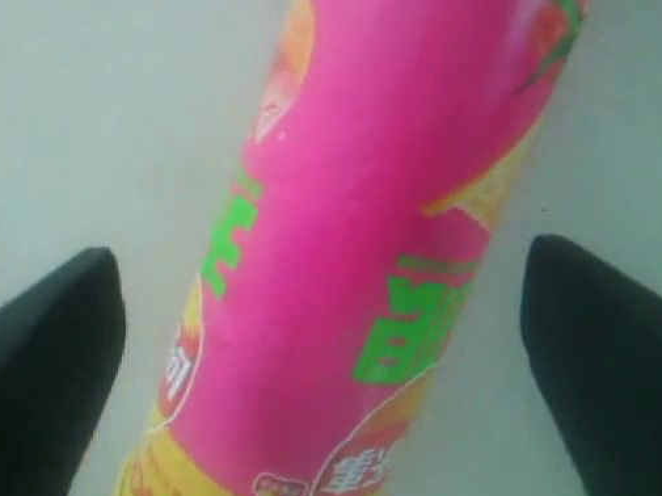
> Could you estimate how far the pink tube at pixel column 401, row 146 is from the fingertips of the gripper? Use cm. Digits only.
3.9
